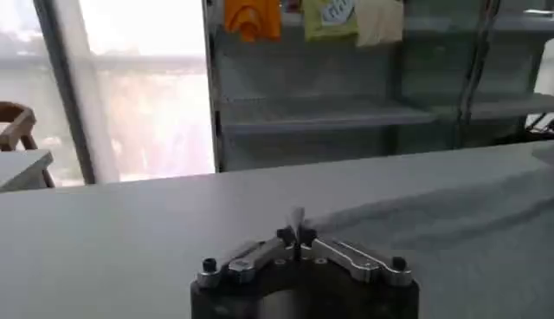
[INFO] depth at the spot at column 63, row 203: 40.4 cm
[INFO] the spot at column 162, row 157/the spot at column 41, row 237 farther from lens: the spot at column 162, row 157
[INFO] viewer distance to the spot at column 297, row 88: 141.8 cm
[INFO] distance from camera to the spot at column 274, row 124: 105.0 cm
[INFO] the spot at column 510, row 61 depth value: 165.8 cm
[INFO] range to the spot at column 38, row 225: 35.4 cm
